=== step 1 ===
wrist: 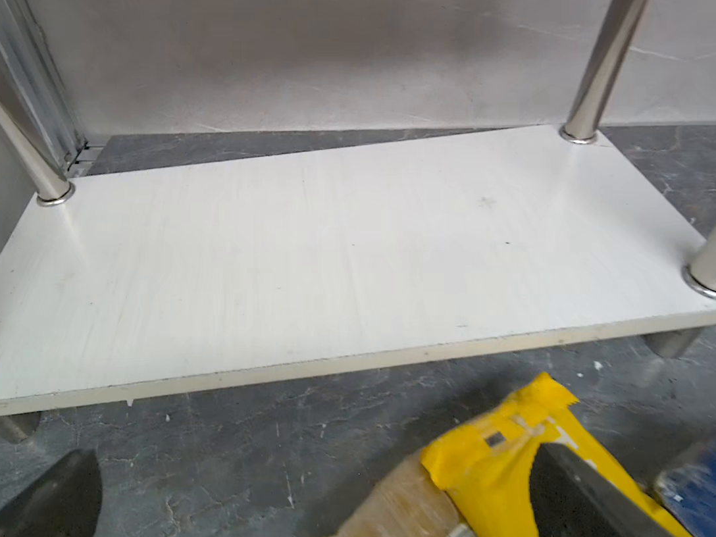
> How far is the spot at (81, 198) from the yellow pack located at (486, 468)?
34.7cm
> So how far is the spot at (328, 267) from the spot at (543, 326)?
13.6cm
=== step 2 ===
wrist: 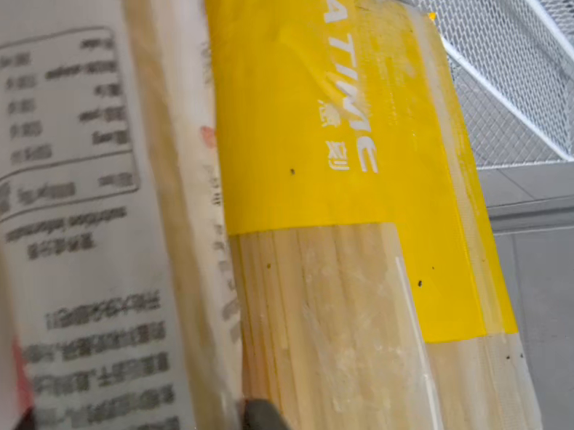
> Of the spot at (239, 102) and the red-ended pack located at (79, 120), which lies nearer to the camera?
the red-ended pack located at (79, 120)
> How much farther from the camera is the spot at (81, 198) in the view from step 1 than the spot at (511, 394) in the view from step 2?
11.9cm
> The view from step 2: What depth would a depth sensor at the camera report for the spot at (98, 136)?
7.1cm
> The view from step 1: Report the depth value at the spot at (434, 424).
30.7cm
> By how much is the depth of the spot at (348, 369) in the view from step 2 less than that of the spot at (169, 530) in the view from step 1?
10.9cm
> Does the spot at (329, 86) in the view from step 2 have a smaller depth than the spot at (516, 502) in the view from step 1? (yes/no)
yes
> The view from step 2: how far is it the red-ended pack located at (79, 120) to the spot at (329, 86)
11.2cm
